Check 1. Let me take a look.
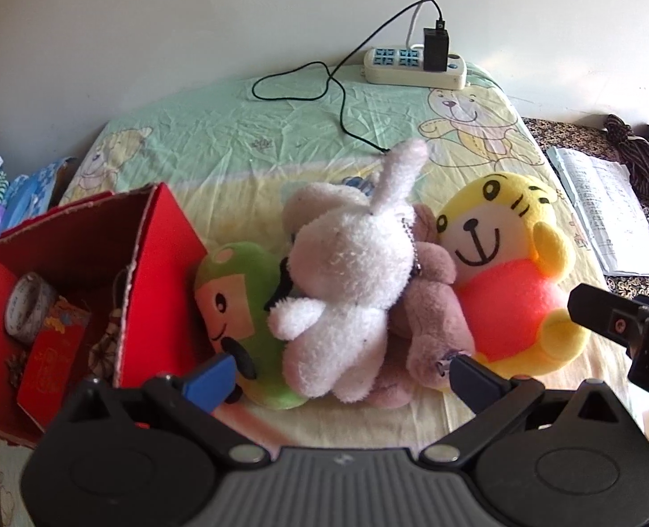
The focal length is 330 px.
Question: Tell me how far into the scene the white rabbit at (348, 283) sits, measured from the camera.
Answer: 7.3 inches

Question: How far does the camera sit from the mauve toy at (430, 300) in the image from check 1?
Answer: 7.9 inches

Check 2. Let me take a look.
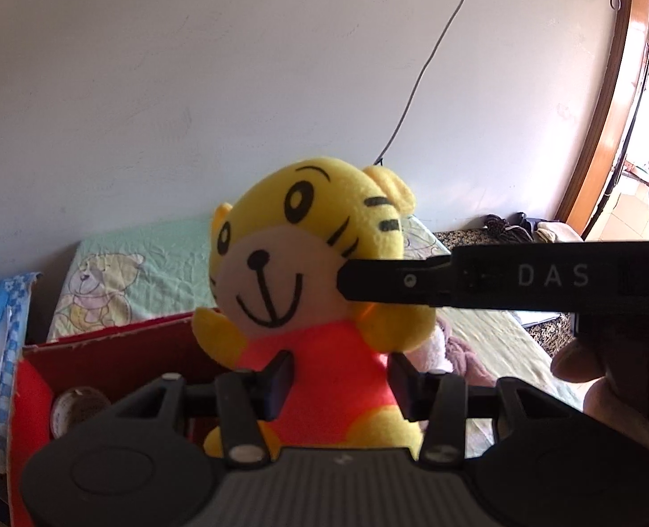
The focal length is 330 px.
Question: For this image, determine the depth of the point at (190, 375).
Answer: 12.4 inches

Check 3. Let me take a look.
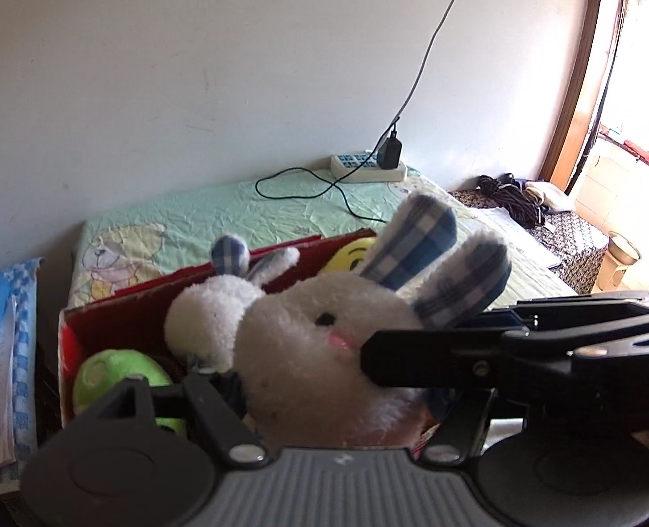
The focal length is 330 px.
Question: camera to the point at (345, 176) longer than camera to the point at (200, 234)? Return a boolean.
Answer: true

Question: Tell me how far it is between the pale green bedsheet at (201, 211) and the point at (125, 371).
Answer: 17.8 inches

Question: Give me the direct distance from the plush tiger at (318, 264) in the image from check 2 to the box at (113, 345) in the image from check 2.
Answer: 9.5 inches

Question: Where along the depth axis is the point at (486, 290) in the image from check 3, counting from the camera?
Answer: 4.6 inches

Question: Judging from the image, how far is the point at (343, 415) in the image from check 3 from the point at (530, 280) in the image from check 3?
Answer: 21.0 inches

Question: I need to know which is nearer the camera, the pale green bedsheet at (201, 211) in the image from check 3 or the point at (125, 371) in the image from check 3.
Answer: the point at (125, 371) in the image from check 3

